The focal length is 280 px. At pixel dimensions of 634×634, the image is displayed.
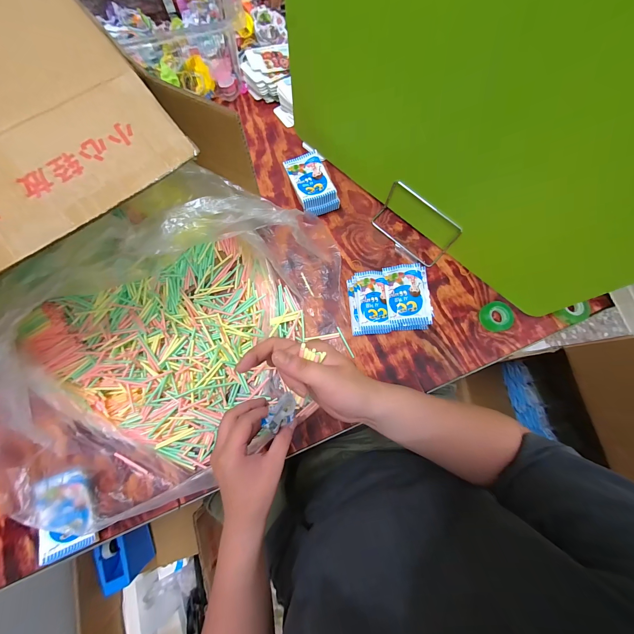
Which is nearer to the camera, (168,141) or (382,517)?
(168,141)

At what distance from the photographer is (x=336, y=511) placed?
14.92 inches

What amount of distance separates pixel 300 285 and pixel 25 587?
0.75 m

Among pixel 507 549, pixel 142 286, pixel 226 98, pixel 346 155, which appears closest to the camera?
pixel 507 549

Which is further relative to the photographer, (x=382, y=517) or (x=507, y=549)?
(x=382, y=517)

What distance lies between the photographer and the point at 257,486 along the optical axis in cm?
30.2

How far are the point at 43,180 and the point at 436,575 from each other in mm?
557

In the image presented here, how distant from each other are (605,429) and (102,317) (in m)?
0.84

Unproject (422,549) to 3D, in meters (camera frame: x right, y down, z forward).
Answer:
(0.109, 0.240, 0.286)

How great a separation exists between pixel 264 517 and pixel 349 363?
20.1cm

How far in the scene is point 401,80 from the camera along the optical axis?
1.527 feet

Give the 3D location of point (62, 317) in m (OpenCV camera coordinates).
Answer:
(-0.408, 0.001, 0.443)

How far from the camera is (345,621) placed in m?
0.26

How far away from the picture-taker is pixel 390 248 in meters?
0.54

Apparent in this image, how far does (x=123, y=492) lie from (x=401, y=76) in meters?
0.79

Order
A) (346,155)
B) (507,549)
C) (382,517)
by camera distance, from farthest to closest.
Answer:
1. (346,155)
2. (382,517)
3. (507,549)

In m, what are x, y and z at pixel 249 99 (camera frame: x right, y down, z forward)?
(-0.155, -0.496, 0.632)

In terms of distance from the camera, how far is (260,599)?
1.007 feet

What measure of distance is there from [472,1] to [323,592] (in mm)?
747

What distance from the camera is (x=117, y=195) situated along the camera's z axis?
0.29m

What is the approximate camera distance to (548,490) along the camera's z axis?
0.27m

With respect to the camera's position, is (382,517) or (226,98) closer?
(382,517)

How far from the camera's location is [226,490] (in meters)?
0.30
